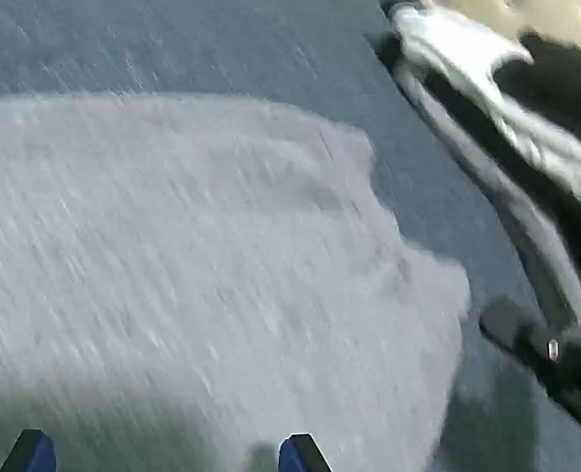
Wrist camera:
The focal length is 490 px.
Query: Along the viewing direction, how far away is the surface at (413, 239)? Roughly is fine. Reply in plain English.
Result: Seen from the camera, the surface at (413, 239) lies at a depth of 0.38 m.
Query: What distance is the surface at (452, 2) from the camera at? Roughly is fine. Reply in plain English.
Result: Relative to the camera, the surface at (452, 2) sits at a depth of 0.77 m.
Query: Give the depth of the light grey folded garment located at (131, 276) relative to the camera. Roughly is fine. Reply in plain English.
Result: Along the camera's viewing axis, the light grey folded garment located at (131, 276) is 0.17 m out.
